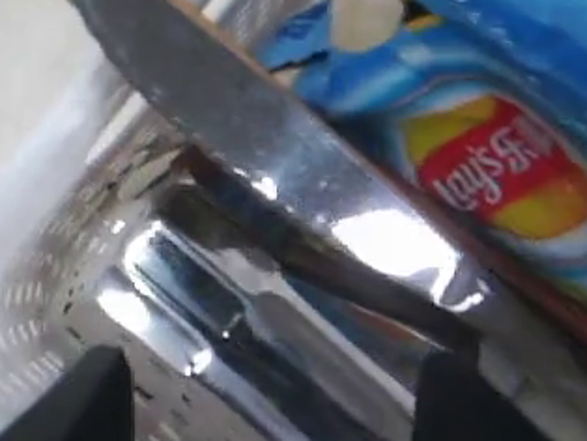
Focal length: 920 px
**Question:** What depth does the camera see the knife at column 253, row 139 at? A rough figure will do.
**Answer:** 15 centimetres

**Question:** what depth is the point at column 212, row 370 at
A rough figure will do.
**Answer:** 18 centimetres

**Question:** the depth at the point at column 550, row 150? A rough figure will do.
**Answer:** 16 centimetres

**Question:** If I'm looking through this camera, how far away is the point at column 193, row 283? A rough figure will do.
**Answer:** 18 centimetres

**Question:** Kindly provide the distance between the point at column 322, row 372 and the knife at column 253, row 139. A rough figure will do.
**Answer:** 6 centimetres

